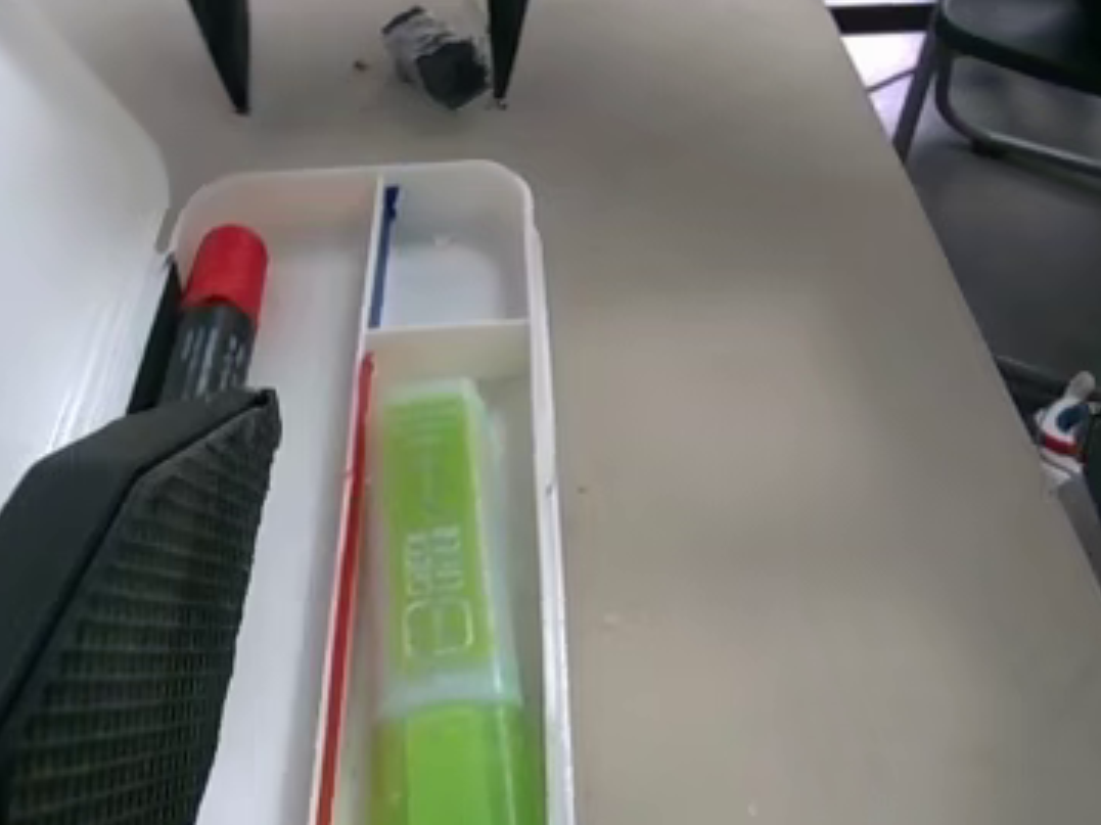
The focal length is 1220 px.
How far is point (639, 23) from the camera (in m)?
0.384
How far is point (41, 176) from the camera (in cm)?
25.6
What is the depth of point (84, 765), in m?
0.065
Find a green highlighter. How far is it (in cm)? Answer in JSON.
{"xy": [458, 783], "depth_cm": 18.7}
